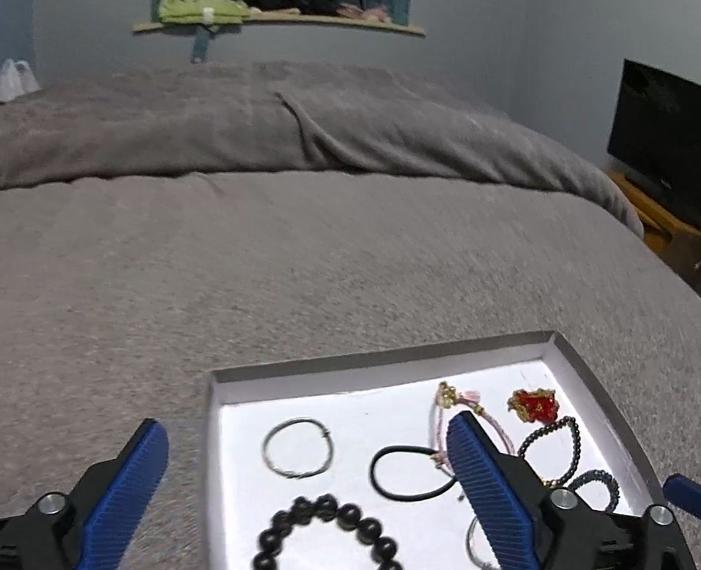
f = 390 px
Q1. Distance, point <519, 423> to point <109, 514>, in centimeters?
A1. 28.3

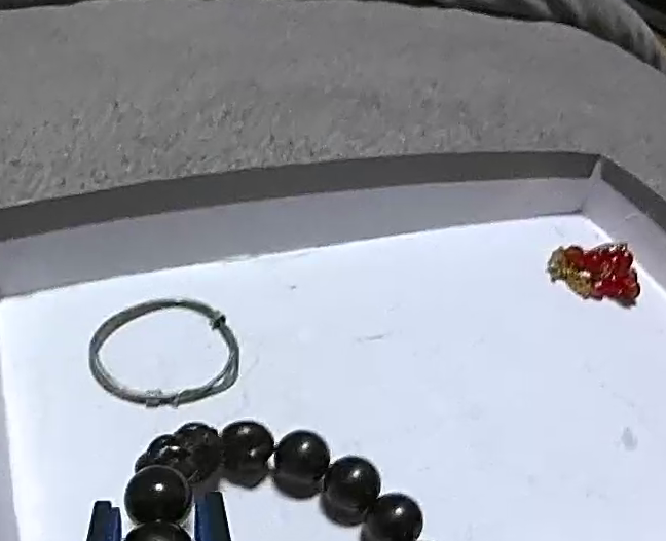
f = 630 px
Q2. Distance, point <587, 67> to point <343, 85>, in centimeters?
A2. 34.0

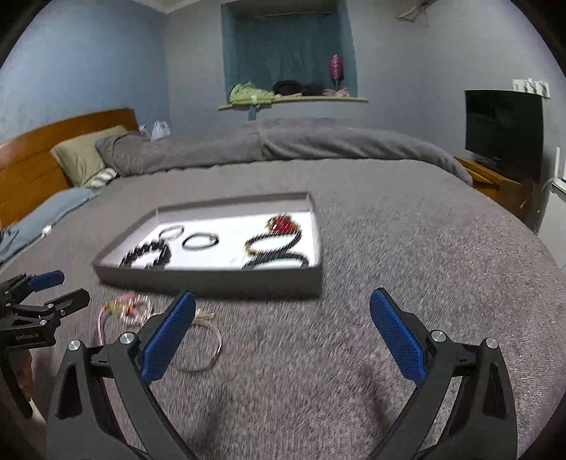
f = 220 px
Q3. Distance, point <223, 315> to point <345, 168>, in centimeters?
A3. 55.7

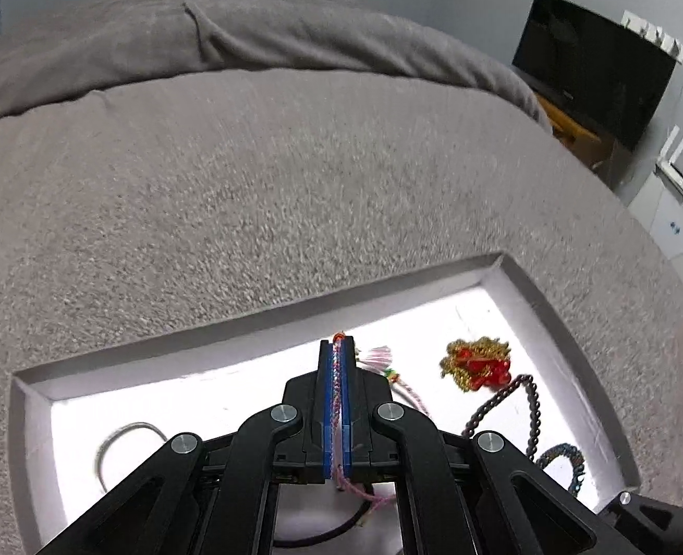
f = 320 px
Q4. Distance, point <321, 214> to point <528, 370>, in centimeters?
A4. 18.0

